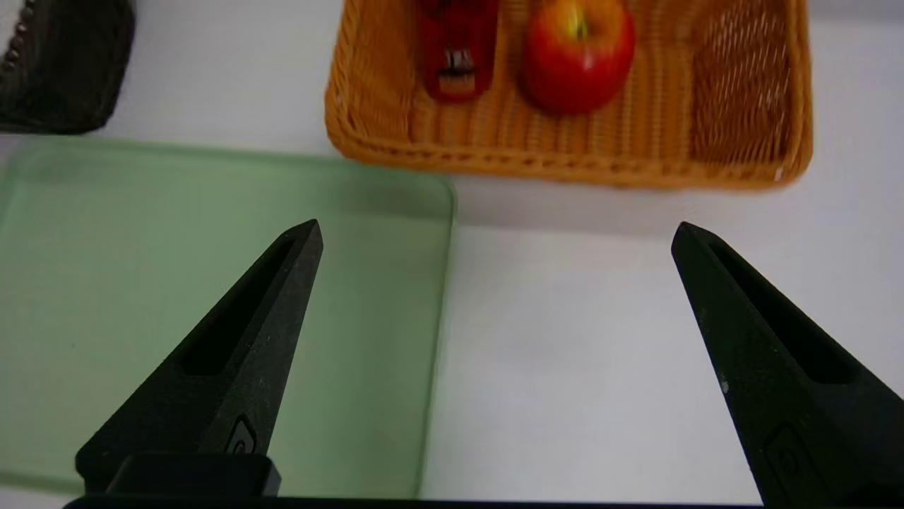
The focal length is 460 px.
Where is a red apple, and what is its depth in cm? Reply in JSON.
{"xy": [578, 61], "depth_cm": 30.2}
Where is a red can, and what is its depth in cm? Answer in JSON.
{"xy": [456, 43], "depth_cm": 29.7}
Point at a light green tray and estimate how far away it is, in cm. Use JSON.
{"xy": [211, 211], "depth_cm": 37.3}
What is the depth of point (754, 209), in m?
0.352
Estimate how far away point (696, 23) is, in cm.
35.5
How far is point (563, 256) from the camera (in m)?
0.350
